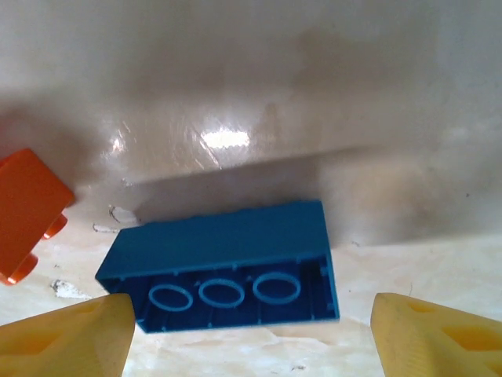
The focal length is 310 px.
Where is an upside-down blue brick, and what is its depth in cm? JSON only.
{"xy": [227, 267], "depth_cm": 8.6}
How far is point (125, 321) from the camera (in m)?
0.09
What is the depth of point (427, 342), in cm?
6.6
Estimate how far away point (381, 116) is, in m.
0.08
